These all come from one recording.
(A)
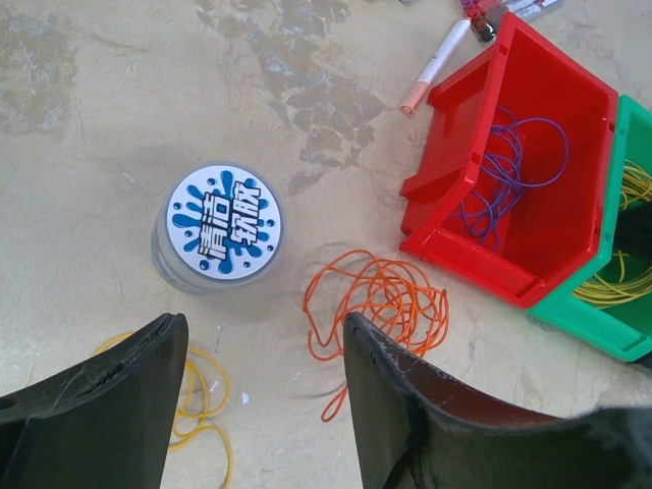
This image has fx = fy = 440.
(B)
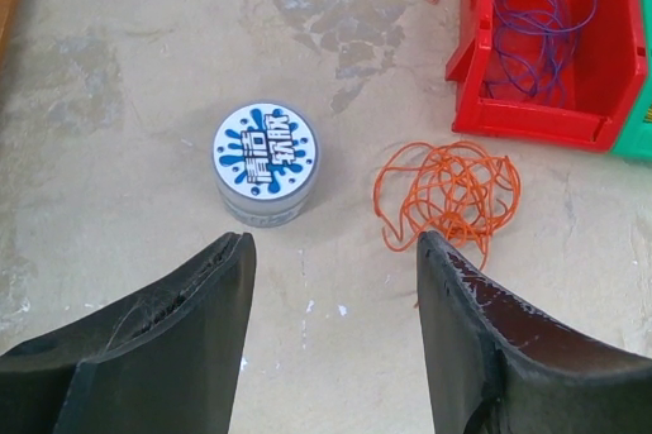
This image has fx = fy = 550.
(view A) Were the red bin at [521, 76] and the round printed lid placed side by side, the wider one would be the red bin.
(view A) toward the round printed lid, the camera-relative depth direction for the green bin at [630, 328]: closer
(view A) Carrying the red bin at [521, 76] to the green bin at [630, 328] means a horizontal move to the right in the frame.
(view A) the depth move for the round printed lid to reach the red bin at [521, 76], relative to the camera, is farther
